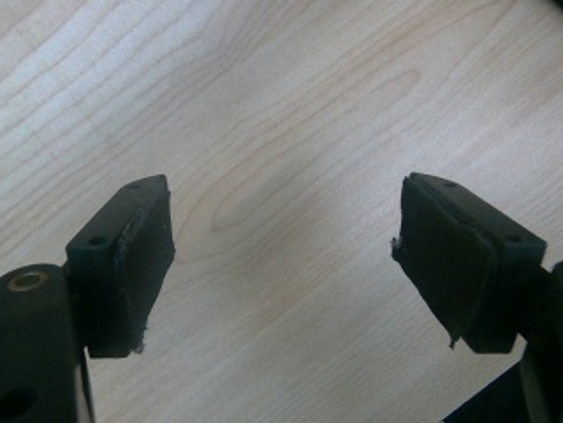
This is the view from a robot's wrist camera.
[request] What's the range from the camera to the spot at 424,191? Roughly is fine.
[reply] Roughly 10 cm from the viewpoint.
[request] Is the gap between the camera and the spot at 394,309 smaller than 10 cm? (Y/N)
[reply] N
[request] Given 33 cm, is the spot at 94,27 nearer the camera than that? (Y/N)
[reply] Y
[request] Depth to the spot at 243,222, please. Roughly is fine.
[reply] About 16 cm from the camera.
